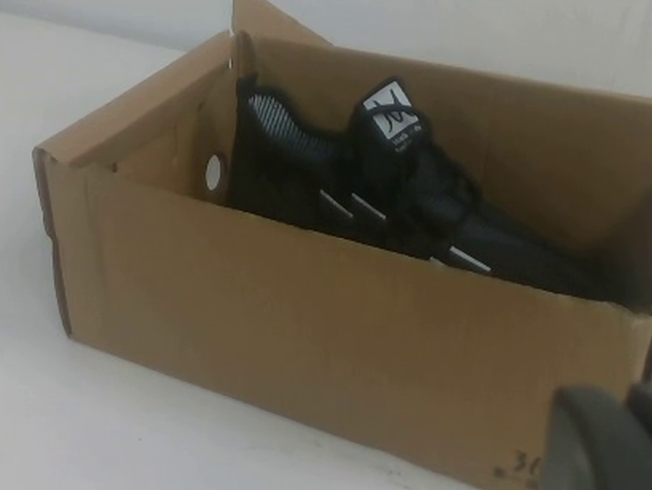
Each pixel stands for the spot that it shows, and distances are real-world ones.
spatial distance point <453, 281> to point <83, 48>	0.684 m
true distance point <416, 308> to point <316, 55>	0.265 m
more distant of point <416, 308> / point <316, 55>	Point <316, 55>
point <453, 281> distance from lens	0.421 m
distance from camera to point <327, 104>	0.660 m
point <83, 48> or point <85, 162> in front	Point <85, 162>
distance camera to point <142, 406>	0.524 m
